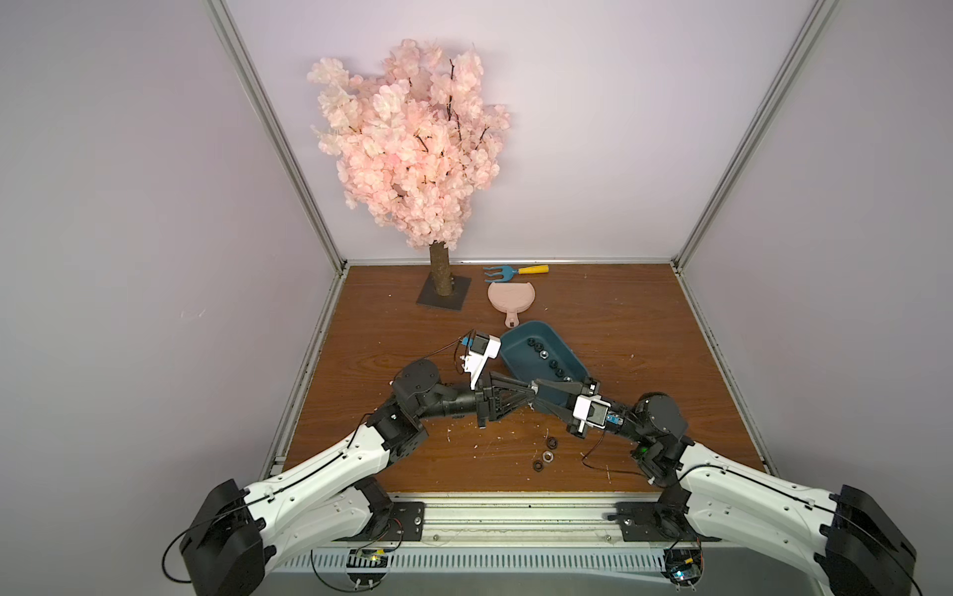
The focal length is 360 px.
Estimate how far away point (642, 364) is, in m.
0.985
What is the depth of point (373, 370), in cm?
99.4
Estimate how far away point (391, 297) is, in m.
1.154
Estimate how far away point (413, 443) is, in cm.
57.2
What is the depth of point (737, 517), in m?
0.566
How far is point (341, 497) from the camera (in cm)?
61.8
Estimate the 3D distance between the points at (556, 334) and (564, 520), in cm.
42.7
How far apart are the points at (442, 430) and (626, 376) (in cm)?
50.2
